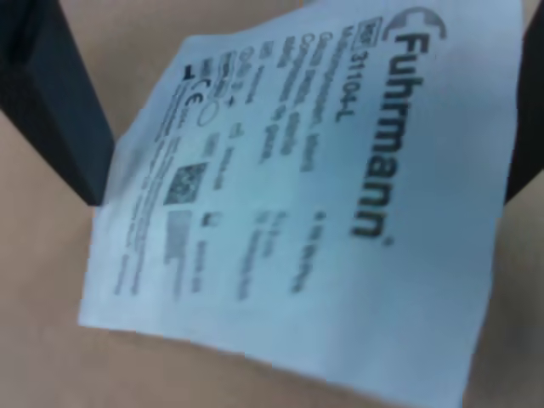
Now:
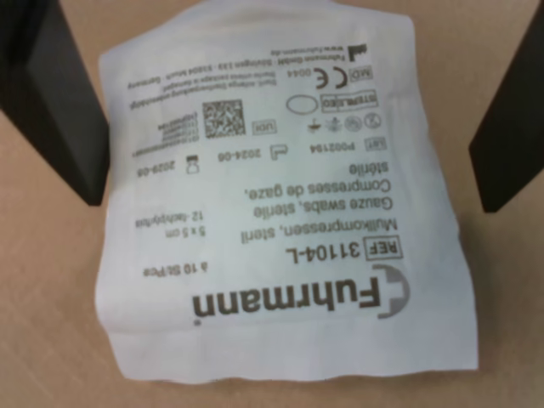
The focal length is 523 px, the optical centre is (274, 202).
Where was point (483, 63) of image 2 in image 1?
out of view
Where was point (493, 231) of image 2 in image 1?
out of view
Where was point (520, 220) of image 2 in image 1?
out of view
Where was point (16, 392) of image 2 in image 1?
out of view
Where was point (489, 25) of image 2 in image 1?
out of view
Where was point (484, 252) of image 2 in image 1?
out of view
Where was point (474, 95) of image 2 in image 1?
out of view
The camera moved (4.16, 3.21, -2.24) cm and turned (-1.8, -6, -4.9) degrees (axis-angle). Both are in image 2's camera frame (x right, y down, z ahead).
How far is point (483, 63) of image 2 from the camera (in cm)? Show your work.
Match in image 1: out of view, so can't triangulate
Depth by eye ≈ 15.5 cm
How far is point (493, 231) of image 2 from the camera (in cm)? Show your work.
Match in image 1: out of view, so can't triangulate
Depth by eye ≈ 13.5 cm
